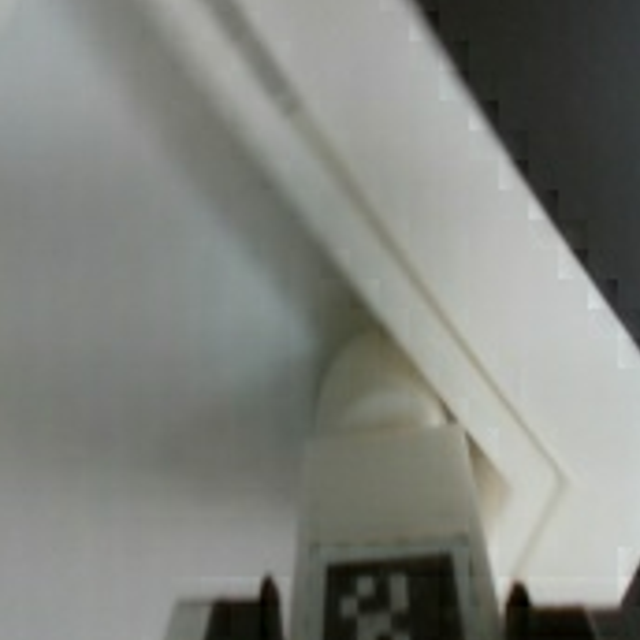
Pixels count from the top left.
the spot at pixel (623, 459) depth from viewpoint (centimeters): 11.9
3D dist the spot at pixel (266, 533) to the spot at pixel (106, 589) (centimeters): 4.2
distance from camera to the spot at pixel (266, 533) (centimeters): 15.1
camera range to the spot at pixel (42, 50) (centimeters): 13.3
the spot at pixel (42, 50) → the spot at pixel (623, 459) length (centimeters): 13.4
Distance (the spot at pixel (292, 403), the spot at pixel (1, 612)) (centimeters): 8.1
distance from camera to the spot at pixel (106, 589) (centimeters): 15.4
